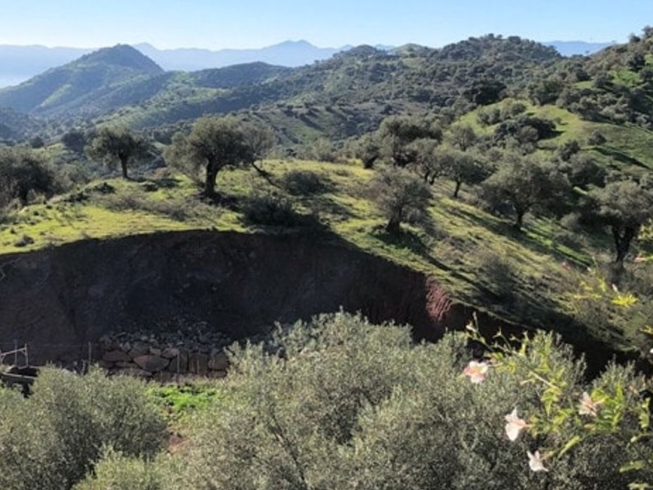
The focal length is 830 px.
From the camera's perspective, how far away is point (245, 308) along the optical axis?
36.8 metres

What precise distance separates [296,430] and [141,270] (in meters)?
26.1

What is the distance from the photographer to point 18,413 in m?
17.3

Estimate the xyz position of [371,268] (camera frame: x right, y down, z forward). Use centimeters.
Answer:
(203, 103, 3680)

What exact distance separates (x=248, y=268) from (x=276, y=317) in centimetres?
270

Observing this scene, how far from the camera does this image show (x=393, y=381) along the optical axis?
12552 mm

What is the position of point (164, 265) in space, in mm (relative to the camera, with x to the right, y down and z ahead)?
(-7138, 880, 36990)

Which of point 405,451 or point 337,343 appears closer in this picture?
point 405,451

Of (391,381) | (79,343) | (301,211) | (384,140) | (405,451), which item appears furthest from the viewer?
(384,140)

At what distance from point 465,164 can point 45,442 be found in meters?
35.1

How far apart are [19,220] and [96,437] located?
25431mm

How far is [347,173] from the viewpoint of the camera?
161ft

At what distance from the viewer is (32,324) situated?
34405 millimetres

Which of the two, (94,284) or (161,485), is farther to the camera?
(94,284)

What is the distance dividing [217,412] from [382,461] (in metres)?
3.10

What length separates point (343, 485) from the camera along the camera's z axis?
10393mm

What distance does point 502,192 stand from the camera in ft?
147

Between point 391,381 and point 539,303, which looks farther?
point 539,303

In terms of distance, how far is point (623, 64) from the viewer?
78.0m

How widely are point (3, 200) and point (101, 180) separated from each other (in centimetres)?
616

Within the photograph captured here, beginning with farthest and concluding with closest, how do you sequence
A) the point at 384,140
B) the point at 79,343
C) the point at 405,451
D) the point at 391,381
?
the point at 384,140 > the point at 79,343 > the point at 391,381 > the point at 405,451

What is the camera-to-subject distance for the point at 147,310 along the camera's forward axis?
35674mm

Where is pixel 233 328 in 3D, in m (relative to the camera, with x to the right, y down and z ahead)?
(-4.01, 3.59, 36.09)
